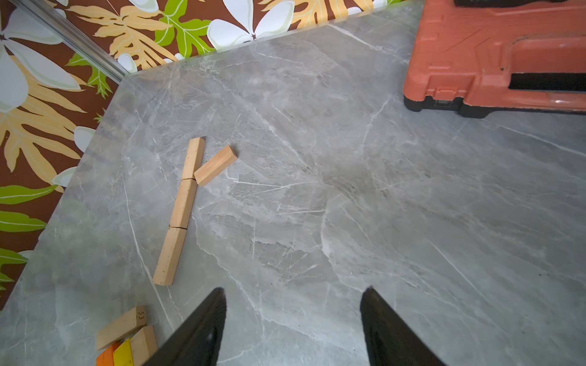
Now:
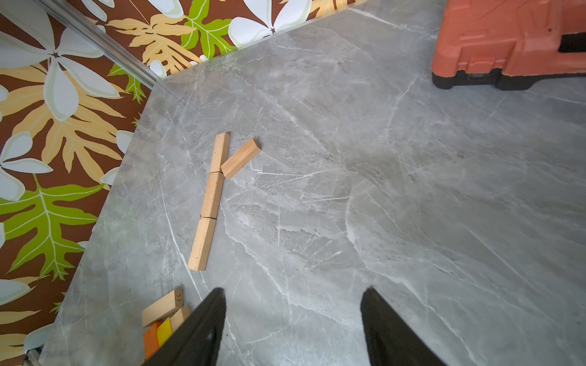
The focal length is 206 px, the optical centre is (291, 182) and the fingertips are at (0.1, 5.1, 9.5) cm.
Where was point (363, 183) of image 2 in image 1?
[339, 197]
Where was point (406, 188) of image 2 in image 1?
[379, 203]
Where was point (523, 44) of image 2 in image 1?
[481, 79]
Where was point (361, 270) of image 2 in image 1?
[335, 284]
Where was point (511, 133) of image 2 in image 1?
[470, 156]
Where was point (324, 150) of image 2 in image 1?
[302, 162]
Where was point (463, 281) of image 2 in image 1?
[428, 295]
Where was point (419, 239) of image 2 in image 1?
[389, 254]
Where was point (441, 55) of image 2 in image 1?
[412, 80]
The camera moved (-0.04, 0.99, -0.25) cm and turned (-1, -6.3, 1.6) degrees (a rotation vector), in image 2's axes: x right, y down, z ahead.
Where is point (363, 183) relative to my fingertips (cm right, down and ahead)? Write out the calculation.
Same point in image 1: (339, 197)
Lens distortion: small
Corrected for the turn = (339, 197) rotated by (1, 6.3, -1.6) degrees = (364, 192)
Parallax in y = 192 - 183 = 9 px, too small to triangulate
Depth by eye ≈ 25.5 cm
Right of the camera = (x - centre x) × depth / focal length = (363 - 291) × 25.5 / 206 = 8.9 cm
Down from the camera = (y - centre y) × depth / focal length = (183 - 182) × 25.5 / 206 = 0.1 cm
From the fingertips = (right, down, depth) - fingertips = (8.9, 0.1, 25.5) - (0.1, 5.1, 9.5) = (8.8, -5.0, 16.0) cm
Between the fingers? no
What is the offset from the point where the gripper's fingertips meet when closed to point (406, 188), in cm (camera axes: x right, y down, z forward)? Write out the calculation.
Same point in image 1: (379, 203)
Lens distortion: small, but non-square pixels can throw off triangulation
Depth by eye ≈ 23.3 cm
Right of the camera = (x - centre x) × depth / focal length = (406 - 291) × 23.3 / 206 = 13.0 cm
Down from the camera = (y - centre y) × depth / focal length = (188 - 182) × 23.3 / 206 = 0.7 cm
From the fingertips = (right, down, depth) - fingertips = (13.0, 0.7, 23.3) - (0.1, 5.1, 9.5) = (12.9, -4.4, 13.8) cm
Between the fingers? no
